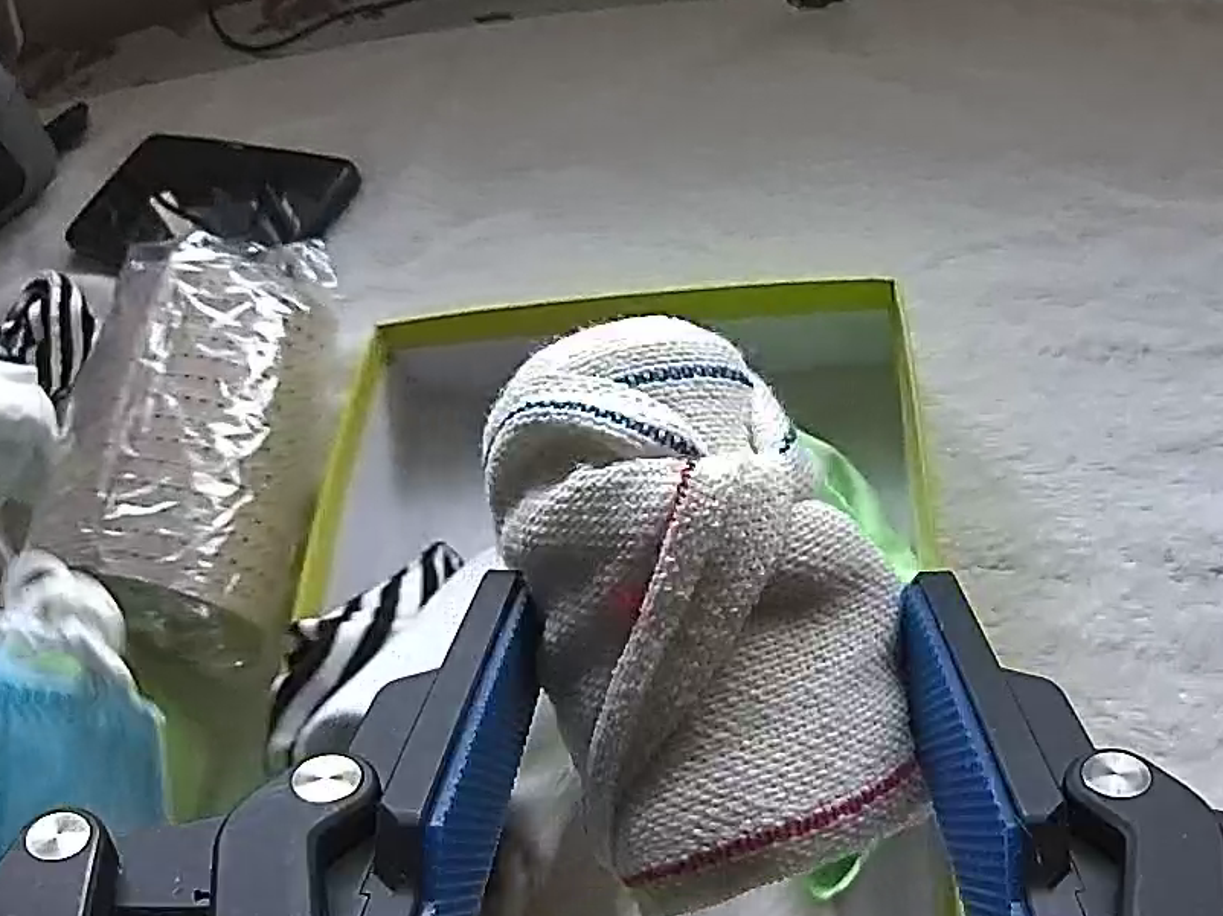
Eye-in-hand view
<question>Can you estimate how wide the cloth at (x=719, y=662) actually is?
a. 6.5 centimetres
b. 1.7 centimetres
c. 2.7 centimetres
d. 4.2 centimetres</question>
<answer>d</answer>
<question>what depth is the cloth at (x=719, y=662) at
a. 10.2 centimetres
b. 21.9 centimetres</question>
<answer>a</answer>
